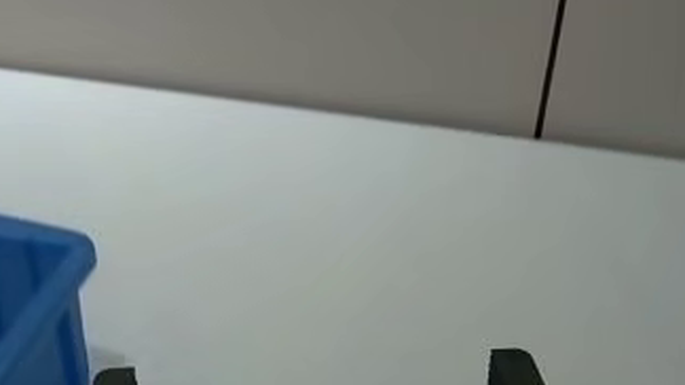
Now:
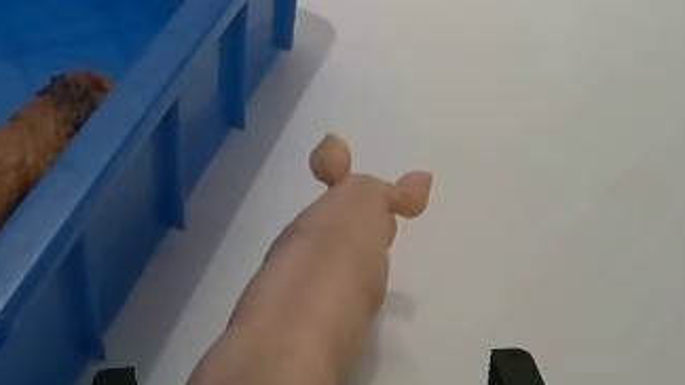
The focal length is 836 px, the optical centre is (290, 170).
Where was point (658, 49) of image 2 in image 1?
[412, 339]
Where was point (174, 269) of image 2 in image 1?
out of view
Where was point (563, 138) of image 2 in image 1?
out of view
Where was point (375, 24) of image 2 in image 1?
[166, 354]
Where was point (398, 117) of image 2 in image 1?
out of view
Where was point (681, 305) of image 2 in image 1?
out of view
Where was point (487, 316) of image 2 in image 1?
out of view
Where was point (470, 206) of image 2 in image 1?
out of view
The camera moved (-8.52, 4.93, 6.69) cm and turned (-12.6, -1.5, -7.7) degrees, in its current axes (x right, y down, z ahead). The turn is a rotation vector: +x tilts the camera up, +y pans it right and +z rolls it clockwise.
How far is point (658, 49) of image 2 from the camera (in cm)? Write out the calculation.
Same point in image 1: (412, 339)
Lens distortion: small
Corrected for the turn = (412, 339) rotated by (12.6, 1.5, 7.7) degrees = (420, 170)
Shift in x = 420 - 658 = -238 px
Pixels from centre = 420 - 290 = 130 px
Depth = (focal length · move right - pixels from centre · move ahead) / shift = (836 · (-8.52) - 130 · 6.69) / (-238) = (-7122.72 - 869.7) / (-238) = -7992.42 / (-238) = 33.6 cm
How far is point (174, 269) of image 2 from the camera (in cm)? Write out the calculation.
Same point in image 1: out of view, so can't triangulate
Depth by eye ≈ 23.6 cm
